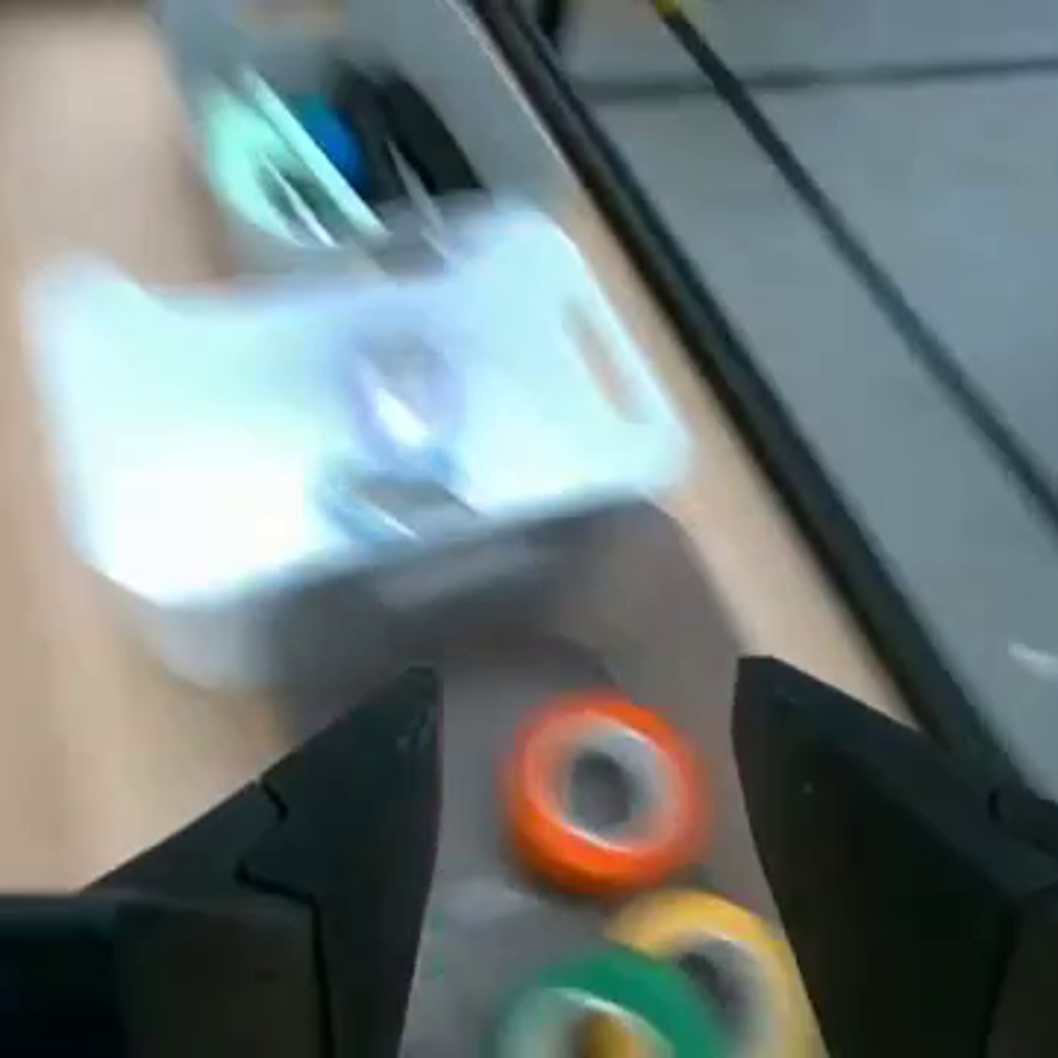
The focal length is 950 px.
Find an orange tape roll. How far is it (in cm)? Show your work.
Location: (612, 847)
Opposite edges: (606, 692), (606, 891)
Span in pixels = 891 - 692 = 199 px
Physical span ≈ 6.4 cm
Distance from the camera = focal length × physical span / span in pixels = 950 × 6.4 / 199 = 30.6 cm
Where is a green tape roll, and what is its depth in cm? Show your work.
Location: (624, 985)
Opposite edges: (515, 1002), (703, 1002)
Span in pixels = 703 - 515 = 188 px
Physical span ≈ 5.2 cm
Distance from the camera = focal length × physical span / span in pixels = 950 × 5.2 / 188 = 26.3 cm
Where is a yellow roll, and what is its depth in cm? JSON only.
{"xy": [677, 927], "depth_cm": 28.7}
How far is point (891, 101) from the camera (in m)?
2.326
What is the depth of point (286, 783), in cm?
7.3
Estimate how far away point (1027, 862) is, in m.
0.060
